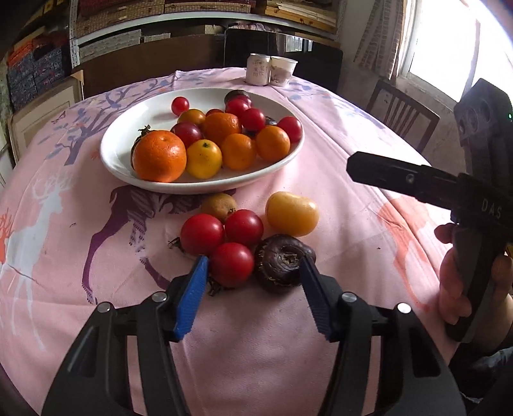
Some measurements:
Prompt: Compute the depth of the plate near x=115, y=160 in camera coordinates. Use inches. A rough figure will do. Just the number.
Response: 7

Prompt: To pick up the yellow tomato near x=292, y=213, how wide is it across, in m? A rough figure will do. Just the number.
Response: 0.04

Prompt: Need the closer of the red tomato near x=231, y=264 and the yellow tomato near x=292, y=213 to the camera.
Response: red tomato

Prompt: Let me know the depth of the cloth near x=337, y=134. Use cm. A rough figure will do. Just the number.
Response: 30

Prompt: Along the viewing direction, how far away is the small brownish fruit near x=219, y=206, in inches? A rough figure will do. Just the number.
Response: 6

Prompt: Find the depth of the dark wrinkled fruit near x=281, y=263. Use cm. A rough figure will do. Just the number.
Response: 13

